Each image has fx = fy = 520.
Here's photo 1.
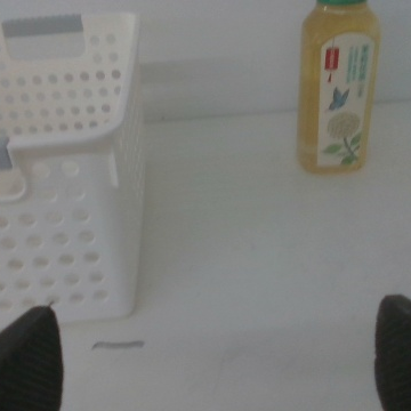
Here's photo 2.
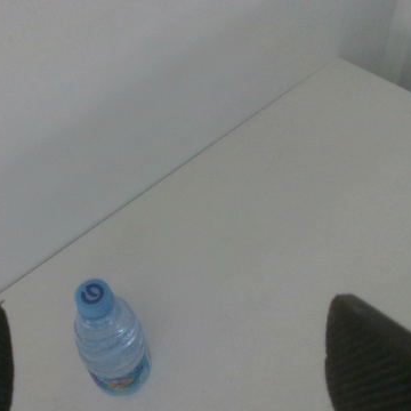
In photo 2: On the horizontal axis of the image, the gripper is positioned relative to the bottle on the right.
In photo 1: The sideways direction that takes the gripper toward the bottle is right.
